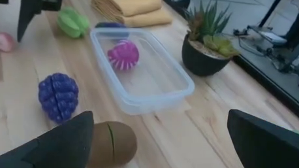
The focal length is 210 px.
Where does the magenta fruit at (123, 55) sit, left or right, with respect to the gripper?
Left
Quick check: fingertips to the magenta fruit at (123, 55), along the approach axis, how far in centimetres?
25.0 centimetres
